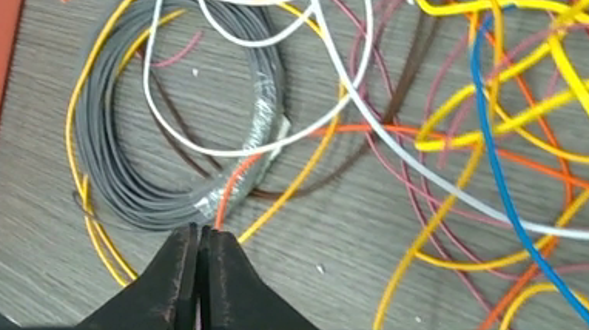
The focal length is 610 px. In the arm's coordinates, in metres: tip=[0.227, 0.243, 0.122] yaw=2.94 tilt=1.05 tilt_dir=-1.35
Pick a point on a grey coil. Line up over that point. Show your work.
Grey coil: pixel (144, 204)
Going straight down, the gripper lands at: (364, 228)
Offset right in the image ≈ -0.106 m
Offset up in the image ≈ 0.008 m
Image right, in the arm's axes = (cos(yaw), sin(yaw)) = (cos(2.94), sin(2.94)) = (-0.980, 0.200)
Image up, in the arm's axes = (-sin(yaw), cos(yaw)) = (-0.200, -0.980)
Move = offset right * image right + offset up * image up = -0.106 * (-0.980, 0.200) + 0.008 * (-0.200, -0.980) = (0.102, -0.029) m
New position = tip + move = (0.227, 0.243) + (0.102, -0.029) = (0.329, 0.214) m
Length of the move = sqrt(0.102^2 + (-0.029)^2) = 0.106 m
Lined up to begin with (within 0.02 m)? 0.106 >= 0.02, so no
